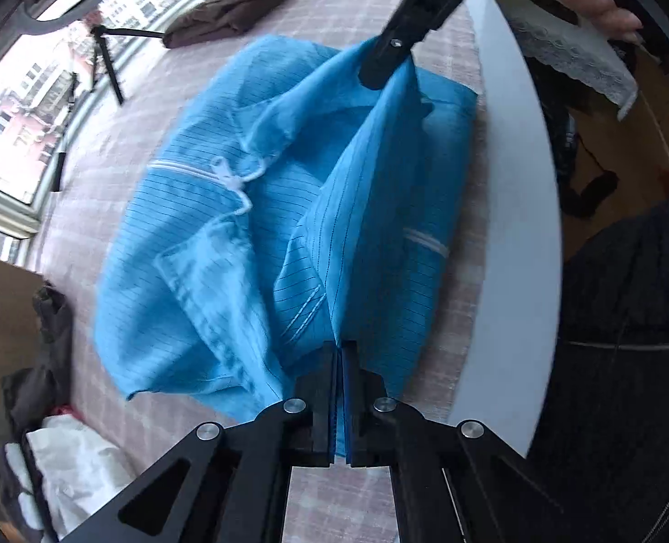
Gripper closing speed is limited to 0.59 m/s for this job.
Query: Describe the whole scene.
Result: A blue striped garment with a white zipper lies crumpled on a checkered surface with a pale curved edge. Black gripper jaws reach in from the bottom, and another black tool holds the fabric near the top. A window is at the upper left, with dark and white fabrics at the lower left and part of a hand at the upper right.
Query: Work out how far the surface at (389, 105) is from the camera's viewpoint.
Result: roughly 11.1 cm
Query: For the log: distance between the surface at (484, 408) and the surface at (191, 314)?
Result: roughly 20.1 cm
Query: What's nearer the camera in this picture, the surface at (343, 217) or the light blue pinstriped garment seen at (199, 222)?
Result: the surface at (343, 217)
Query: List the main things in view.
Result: Blue striped garment, black grippers, checkered cloth, dark and white fabrics, window
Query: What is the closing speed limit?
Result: 0.59 m/s
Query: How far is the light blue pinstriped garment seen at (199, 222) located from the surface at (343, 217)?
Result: roughly 10.0 cm
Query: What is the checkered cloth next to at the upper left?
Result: Window
